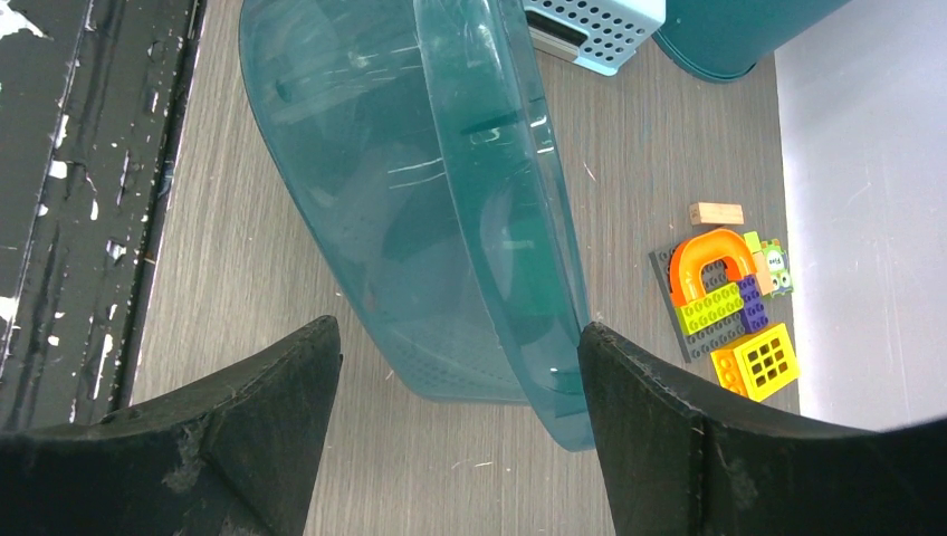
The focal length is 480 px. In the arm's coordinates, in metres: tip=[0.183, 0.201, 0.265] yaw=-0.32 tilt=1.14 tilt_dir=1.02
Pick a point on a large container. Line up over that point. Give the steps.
Large container: at (442, 99)
Spot straight below the gripper: (457, 332)
Error right in the image ≈ -0.025 m
Error up in the image ≈ 0.047 m
Image right, in the arm's axes = (cos(yaw), sin(yaw)) = (cos(-0.32), sin(-0.32)) = (0.949, -0.315)
Image up, in the arm's axes = (-sin(yaw), cos(yaw)) = (0.315, 0.949)
Move = error right × image right + error up × image up = -0.025 × (0.949, -0.315) + 0.047 × (0.315, 0.949) = (-0.009, 0.052) m
New position = tip + move = (0.183, 0.201) + (-0.009, 0.052) = (0.174, 0.253) m
Distance to move = √((-0.009)² + 0.052²) = 0.053 m
Lined up before the move (within 0.02 m)? 0.053 ≥ 0.02, so no
